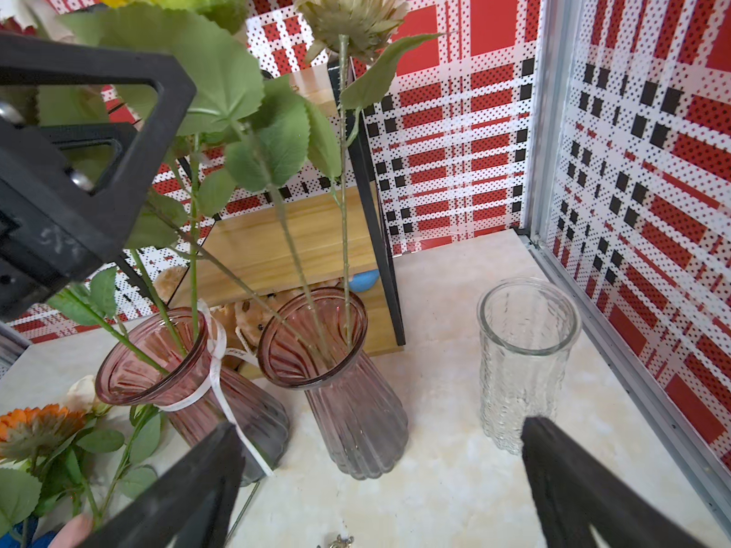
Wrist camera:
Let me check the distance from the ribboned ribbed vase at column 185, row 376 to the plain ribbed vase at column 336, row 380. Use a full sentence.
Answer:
From the ribboned ribbed vase at column 185, row 376 to the plain ribbed vase at column 336, row 380 it is 14.5cm.
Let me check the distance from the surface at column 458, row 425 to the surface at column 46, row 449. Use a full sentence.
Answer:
From the surface at column 458, row 425 to the surface at column 46, row 449 it is 58.2cm.
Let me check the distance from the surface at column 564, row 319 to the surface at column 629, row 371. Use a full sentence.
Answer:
From the surface at column 564, row 319 to the surface at column 629, row 371 it is 27.6cm.
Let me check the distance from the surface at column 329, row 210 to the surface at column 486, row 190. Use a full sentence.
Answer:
From the surface at column 329, row 210 to the surface at column 486, row 190 it is 32.1cm.
